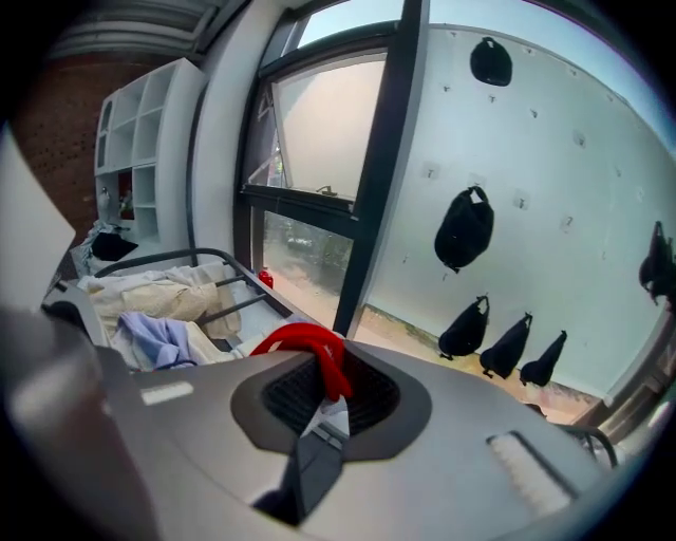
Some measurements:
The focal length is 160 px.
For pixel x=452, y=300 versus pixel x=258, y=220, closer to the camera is pixel x=452, y=300.
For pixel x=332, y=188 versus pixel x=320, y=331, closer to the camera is pixel x=320, y=331.
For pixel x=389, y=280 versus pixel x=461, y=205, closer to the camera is pixel x=461, y=205.
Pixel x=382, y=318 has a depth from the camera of 26.4 inches.
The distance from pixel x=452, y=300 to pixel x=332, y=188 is 31.9 inches.
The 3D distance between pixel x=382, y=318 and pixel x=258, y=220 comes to 42.5 inches.
